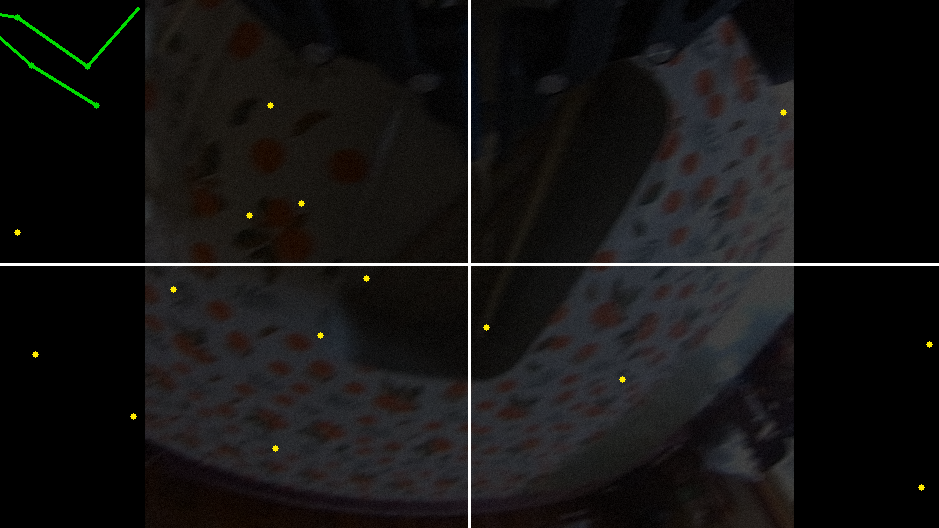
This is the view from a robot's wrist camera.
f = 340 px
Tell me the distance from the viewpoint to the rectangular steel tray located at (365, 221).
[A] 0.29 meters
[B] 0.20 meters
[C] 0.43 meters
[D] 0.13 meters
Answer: [B] 0.20 meters
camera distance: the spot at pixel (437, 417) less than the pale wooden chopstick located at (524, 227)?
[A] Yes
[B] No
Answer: [B] No
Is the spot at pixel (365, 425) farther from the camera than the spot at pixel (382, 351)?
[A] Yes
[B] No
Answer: [A] Yes
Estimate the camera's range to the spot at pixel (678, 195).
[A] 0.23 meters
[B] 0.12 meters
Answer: [A] 0.23 meters
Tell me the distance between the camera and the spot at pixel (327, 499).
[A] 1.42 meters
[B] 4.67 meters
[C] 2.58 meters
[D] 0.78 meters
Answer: [D] 0.78 meters
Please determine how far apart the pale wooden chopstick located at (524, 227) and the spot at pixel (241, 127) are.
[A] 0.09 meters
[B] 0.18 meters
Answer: [B] 0.18 meters
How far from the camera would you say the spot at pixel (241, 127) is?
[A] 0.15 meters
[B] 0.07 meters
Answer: [A] 0.15 meters
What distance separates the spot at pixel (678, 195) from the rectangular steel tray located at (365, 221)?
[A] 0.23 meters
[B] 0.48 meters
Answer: [A] 0.23 meters
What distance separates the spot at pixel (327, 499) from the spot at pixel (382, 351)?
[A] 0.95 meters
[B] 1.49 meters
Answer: [A] 0.95 meters
